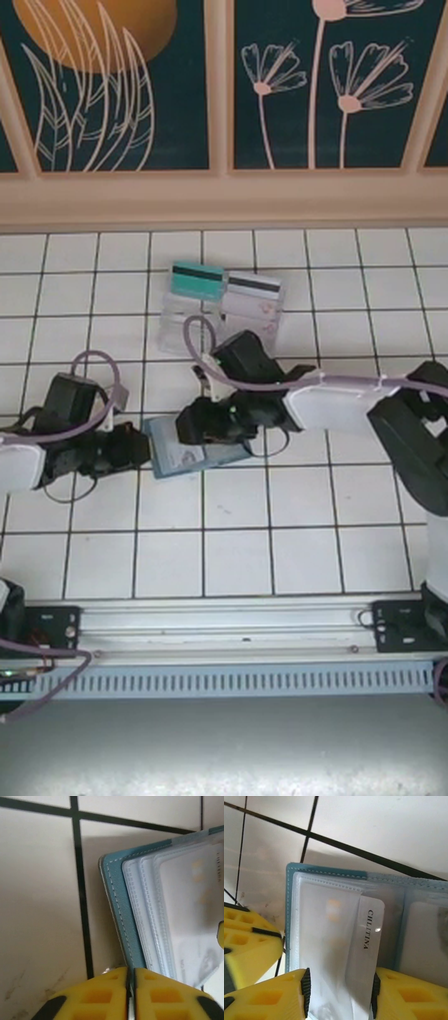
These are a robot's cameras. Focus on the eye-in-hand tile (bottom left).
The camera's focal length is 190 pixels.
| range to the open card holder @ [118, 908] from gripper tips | 3.6 cm |
